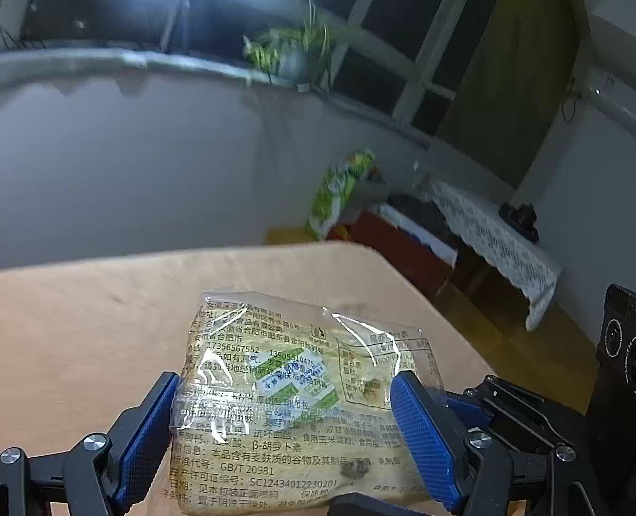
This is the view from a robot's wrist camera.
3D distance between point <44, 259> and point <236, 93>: 592 millimetres
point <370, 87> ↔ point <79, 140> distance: 1731 millimetres
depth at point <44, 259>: 554 millimetres
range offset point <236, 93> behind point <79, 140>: 167 millimetres
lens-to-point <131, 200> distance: 641 millimetres
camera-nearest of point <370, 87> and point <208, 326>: point <208, 326>
